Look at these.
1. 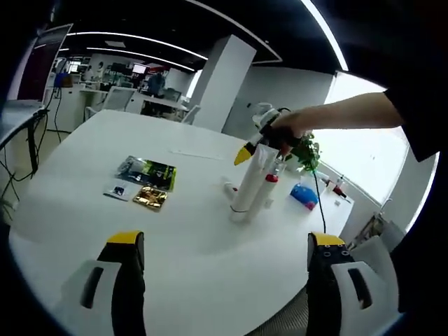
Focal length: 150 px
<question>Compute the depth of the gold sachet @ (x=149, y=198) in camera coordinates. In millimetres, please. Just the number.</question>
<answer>285</answer>
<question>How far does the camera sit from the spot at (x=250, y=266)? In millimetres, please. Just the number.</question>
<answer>230</answer>
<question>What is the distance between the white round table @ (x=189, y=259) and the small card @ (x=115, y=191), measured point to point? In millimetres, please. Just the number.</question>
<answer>211</answer>
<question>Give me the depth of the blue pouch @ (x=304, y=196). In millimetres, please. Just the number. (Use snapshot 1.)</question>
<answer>579</answer>
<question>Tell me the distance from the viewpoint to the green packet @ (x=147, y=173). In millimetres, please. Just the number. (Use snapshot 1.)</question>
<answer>354</answer>
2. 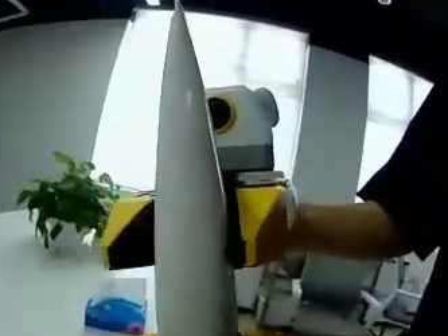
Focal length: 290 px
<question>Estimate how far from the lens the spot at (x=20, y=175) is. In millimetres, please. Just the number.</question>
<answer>2371</answer>
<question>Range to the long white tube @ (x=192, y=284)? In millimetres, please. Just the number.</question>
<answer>78</answer>
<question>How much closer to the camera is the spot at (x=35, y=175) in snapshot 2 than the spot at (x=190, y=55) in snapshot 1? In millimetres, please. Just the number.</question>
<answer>1918</answer>
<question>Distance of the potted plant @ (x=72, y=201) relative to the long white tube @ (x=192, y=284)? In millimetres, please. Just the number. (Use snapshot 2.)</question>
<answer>925</answer>
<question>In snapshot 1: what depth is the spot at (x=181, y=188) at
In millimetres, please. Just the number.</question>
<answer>369</answer>
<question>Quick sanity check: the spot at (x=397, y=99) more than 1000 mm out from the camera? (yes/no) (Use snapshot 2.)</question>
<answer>Yes</answer>
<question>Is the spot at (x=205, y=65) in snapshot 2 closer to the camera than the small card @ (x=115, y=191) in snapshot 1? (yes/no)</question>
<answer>No</answer>
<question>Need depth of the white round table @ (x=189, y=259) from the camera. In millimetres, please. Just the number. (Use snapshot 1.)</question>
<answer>201</answer>
